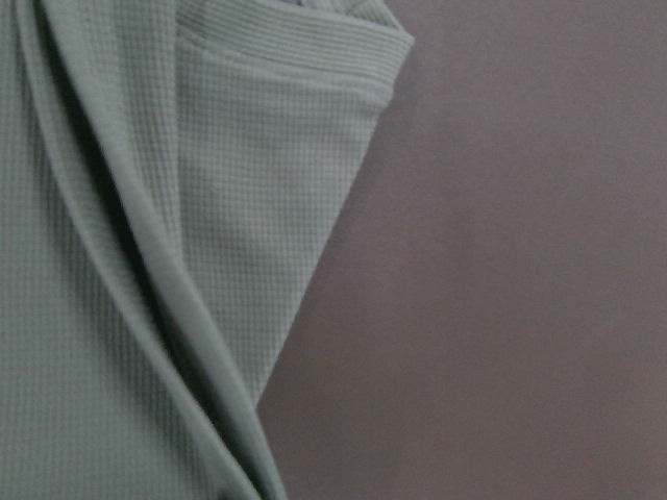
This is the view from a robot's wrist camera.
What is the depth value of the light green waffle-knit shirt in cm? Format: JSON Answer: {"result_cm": 14.3}
